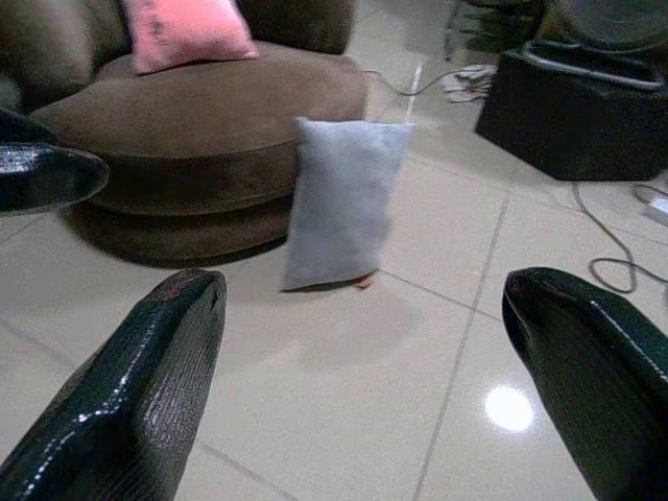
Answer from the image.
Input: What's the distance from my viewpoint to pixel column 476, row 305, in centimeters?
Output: Close to 104.1 cm.
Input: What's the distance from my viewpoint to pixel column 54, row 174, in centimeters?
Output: Close to 16.3 cm.
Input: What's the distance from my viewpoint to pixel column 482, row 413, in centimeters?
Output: Close to 84.5 cm.
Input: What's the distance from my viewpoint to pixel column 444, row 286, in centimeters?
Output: Close to 107.9 cm.
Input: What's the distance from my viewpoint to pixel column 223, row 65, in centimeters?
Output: Close to 94.6 cm.
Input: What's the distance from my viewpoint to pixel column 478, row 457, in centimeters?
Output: Close to 78.7 cm.
